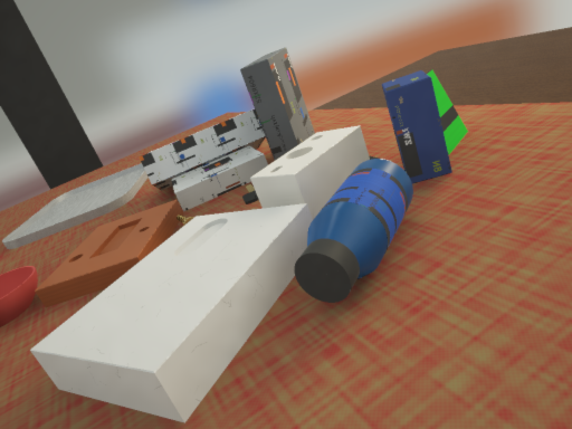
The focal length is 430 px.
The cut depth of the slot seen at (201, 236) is 4 mm.
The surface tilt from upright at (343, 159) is 0°.
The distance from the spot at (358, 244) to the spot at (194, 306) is 87 mm.
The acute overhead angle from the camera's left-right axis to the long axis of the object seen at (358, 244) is 61°.
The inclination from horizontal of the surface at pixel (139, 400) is 90°.
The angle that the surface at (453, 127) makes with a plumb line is 18°.
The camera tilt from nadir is 69°.
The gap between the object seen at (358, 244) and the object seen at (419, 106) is 49 mm.
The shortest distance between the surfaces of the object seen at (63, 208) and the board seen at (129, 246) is 127 mm.
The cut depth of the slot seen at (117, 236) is 5 mm.
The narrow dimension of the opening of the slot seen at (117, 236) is 29 mm.
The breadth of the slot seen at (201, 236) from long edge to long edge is 22 mm.
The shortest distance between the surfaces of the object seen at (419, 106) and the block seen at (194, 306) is 87 mm.
